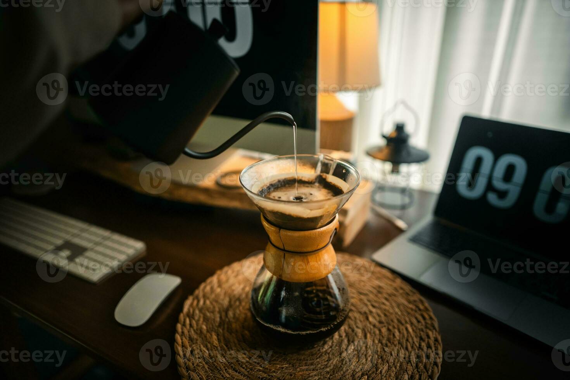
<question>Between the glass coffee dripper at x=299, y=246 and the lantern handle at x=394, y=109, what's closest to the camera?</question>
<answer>glass coffee dripper</answer>
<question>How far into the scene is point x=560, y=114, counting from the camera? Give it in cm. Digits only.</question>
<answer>89.1</answer>
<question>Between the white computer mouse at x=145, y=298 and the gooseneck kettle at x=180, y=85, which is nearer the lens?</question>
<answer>gooseneck kettle</answer>
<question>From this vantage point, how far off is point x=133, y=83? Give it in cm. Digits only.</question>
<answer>40.2</answer>
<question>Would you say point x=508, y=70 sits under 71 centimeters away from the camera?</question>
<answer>Nope.</answer>
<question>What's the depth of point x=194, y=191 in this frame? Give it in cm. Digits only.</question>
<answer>74.0</answer>
